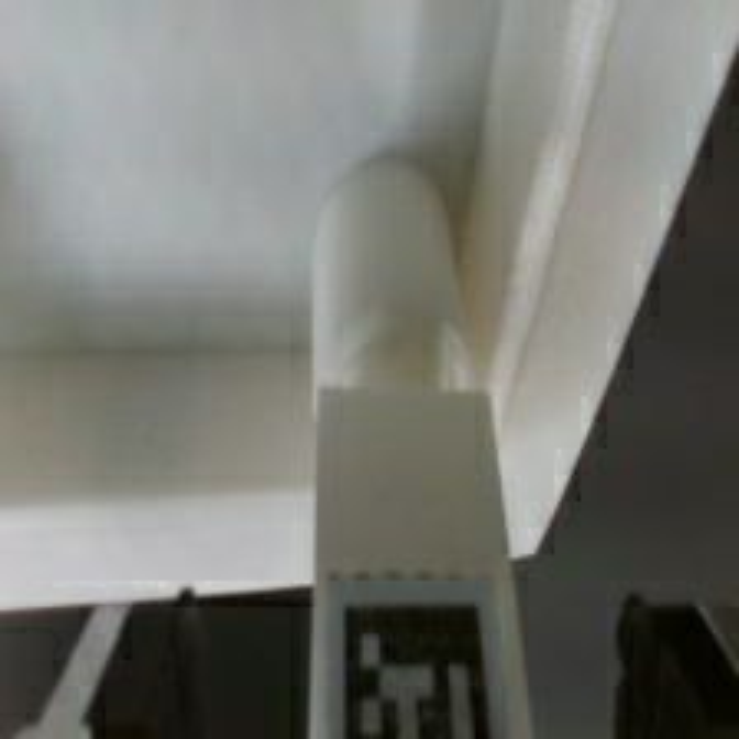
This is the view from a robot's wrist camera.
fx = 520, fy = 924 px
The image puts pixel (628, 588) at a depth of 224 millimetres.
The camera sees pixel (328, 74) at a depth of 102 millimetres.
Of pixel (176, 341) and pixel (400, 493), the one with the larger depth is pixel (176, 341).
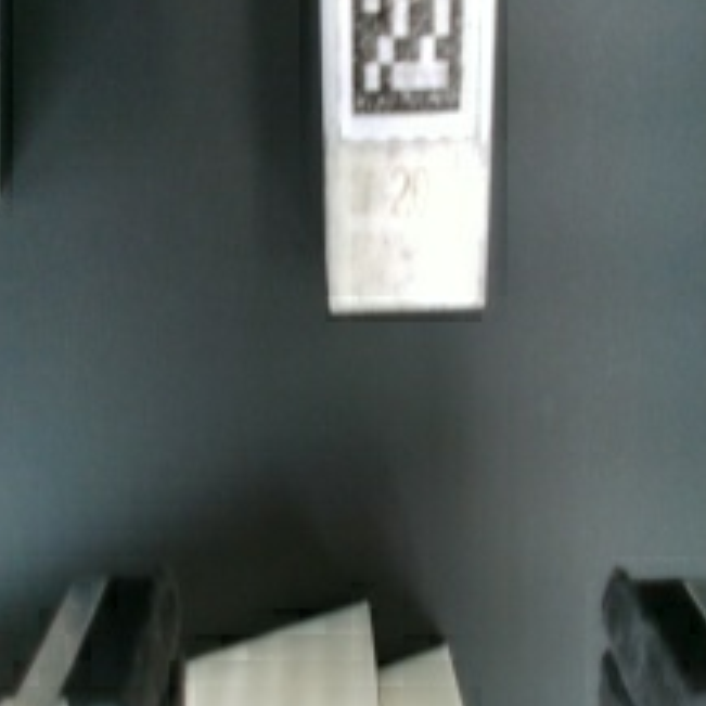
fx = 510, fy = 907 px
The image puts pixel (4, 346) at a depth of 122 millimetres.
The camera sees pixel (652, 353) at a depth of 136 millimetres.
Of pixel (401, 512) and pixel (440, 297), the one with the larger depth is pixel (401, 512).
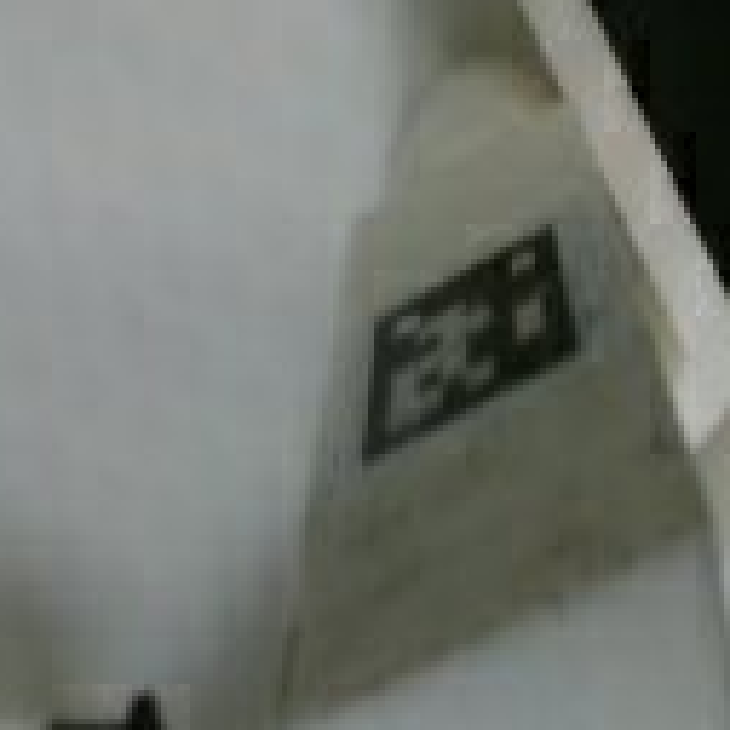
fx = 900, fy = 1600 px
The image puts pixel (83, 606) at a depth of 160 millimetres.
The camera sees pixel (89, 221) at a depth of 145 millimetres.
